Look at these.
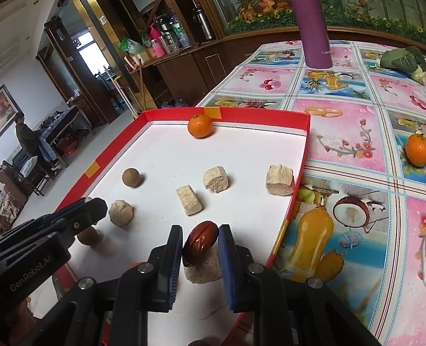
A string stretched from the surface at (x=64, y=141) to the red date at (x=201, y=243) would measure 4.33 metres.
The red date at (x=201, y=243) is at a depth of 0.11 metres.
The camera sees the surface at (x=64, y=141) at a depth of 3.15 metres.
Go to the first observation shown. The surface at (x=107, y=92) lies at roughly 3.27 metres from the camera.
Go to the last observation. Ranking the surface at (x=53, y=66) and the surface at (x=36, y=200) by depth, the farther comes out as the surface at (x=53, y=66).
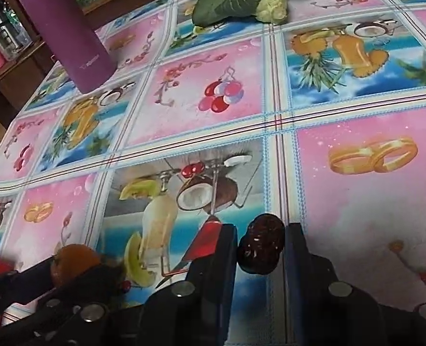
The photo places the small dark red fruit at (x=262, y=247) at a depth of 0.12 metres.
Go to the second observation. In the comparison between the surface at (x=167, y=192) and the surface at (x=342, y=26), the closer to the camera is the surface at (x=167, y=192).
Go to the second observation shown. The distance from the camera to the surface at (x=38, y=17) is 0.29 metres.
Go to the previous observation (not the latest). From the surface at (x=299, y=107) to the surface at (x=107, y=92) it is 4.02 metres.
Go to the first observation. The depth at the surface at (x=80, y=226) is 0.11 metres.
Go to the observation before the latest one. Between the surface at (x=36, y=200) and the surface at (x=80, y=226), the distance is 3.79 metres.
